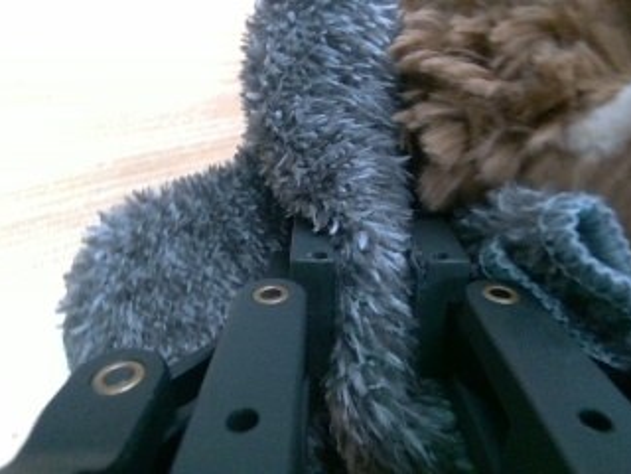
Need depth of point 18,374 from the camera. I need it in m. About 0.112 m from the camera.
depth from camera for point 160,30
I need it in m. It's about 0.177 m away.
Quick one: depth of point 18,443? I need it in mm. Approximately 106 mm.
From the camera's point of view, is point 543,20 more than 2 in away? yep
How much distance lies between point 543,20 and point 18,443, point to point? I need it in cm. I'd say 15.0 cm.
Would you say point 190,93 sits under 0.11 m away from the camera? nope
